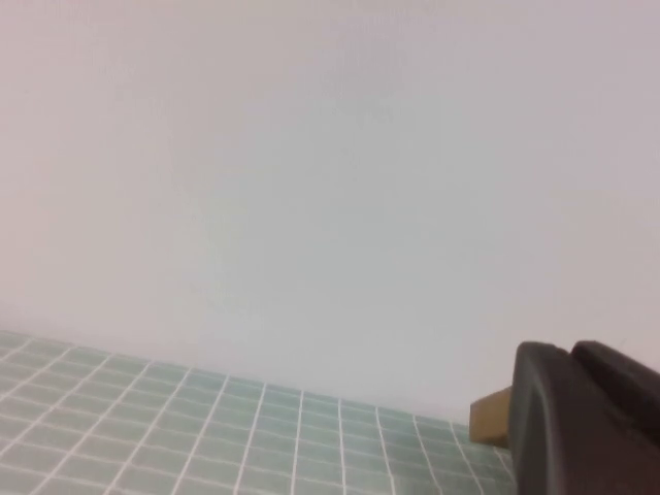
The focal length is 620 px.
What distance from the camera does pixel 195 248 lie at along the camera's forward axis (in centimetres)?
70.7

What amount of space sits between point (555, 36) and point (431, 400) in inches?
16.79

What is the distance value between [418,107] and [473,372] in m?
0.317

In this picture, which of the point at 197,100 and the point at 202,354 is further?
the point at 202,354

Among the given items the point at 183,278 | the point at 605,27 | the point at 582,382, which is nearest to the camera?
the point at 582,382

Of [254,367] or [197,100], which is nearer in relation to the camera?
[197,100]

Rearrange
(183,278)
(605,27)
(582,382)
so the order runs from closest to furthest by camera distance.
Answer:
(582,382) → (605,27) → (183,278)

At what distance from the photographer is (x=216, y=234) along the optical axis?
0.703 metres

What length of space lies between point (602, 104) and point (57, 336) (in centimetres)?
65.7

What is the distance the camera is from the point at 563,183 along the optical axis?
0.676 m

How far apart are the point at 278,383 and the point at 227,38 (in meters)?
0.395

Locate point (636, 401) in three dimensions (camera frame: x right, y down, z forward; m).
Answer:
(0.044, 0.020, 0.088)

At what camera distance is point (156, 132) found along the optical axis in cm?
66.6

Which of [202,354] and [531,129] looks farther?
[202,354]

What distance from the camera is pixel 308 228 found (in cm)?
70.1

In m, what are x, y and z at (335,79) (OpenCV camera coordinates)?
(0.010, -0.182, 0.644)

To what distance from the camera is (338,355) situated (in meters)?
0.746

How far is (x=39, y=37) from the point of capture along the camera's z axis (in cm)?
63.6

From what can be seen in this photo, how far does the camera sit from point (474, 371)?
0.742 m

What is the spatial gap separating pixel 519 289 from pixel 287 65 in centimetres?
35.7

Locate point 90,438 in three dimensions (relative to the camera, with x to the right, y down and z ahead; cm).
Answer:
(-20.5, 15.9, 54.6)

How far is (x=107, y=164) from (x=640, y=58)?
1.841 feet

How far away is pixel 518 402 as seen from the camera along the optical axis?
0.109 metres
